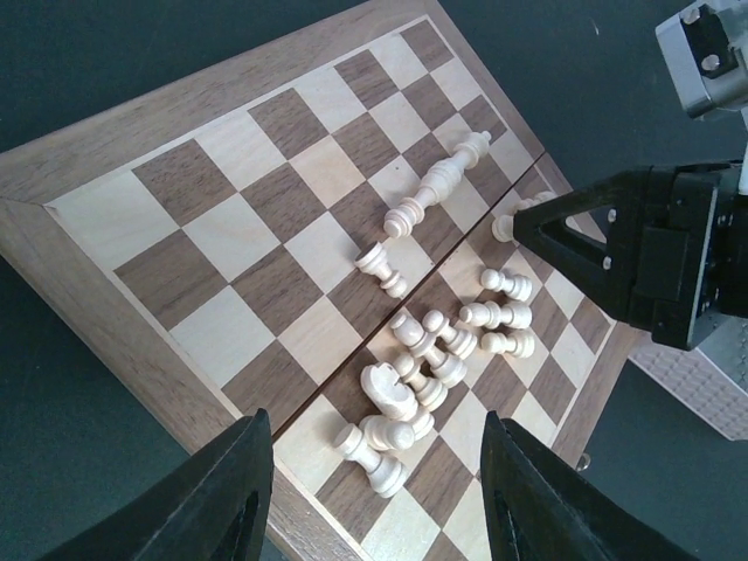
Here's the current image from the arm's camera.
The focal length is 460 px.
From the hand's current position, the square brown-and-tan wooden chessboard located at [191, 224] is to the left.
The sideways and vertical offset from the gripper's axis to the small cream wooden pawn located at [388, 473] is 4 millimeters to the right and 81 millimeters down.
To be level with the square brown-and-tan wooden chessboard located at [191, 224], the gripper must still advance 108 millimeters.
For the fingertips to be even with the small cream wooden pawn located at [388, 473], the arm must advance 64 millimeters.
